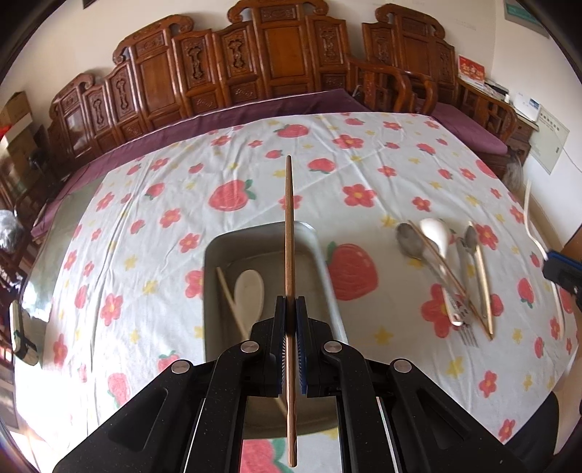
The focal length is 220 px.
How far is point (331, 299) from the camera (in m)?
0.195
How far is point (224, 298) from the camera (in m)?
0.244
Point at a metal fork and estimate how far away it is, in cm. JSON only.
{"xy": [469, 337], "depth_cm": 19.2}
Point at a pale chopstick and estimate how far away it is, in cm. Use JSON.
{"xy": [229, 300], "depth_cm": 23.3}
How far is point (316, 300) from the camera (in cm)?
24.4
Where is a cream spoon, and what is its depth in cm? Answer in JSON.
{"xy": [249, 291], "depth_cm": 23.3}
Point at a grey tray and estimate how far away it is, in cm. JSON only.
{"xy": [255, 232], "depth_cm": 24.8}
